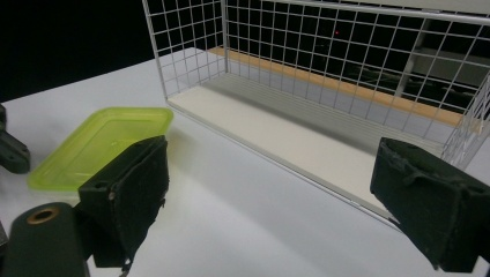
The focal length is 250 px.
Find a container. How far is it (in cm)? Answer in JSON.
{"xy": [98, 144], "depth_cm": 31.1}
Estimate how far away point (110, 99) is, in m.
0.47
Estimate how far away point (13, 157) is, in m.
0.23
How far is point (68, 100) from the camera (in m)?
0.46
